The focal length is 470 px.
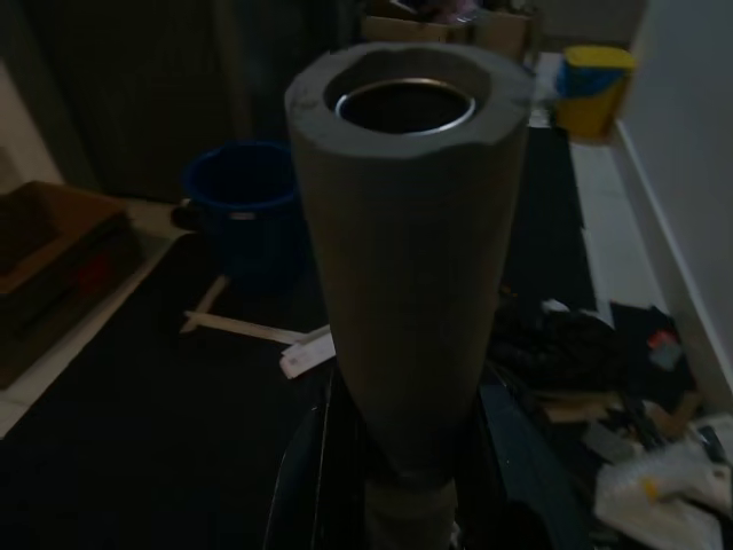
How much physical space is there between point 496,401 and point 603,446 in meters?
0.767

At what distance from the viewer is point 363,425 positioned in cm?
7.7

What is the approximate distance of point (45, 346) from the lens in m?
0.855

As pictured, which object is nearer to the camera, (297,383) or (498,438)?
(498,438)

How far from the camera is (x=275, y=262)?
2.978ft

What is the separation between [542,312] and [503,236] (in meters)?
0.946

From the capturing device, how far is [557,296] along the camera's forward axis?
987 millimetres

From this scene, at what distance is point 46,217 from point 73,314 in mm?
310

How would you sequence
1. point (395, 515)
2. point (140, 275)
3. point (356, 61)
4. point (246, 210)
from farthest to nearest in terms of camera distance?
point (140, 275) → point (246, 210) → point (395, 515) → point (356, 61)

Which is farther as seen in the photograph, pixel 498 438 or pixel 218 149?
pixel 218 149

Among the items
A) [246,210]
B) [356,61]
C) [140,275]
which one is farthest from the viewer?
[140,275]

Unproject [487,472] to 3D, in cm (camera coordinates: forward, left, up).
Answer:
(6.9, -1.8, -3.0)

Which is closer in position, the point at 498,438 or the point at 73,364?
the point at 498,438

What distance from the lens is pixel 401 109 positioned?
66 millimetres

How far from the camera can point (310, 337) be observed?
87.2 cm

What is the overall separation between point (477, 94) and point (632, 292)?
109.9 centimetres

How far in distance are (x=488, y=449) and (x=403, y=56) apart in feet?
0.192

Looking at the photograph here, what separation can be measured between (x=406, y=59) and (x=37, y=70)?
4.041ft

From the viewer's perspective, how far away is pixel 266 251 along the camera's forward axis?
882 mm

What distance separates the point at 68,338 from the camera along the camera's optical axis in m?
0.883

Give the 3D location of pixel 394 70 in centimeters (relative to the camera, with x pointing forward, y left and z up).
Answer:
(6.7, -0.4, 2.8)

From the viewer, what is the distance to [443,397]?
70 mm

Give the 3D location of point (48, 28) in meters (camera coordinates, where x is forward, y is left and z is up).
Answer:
(0.959, 0.649, 0.490)
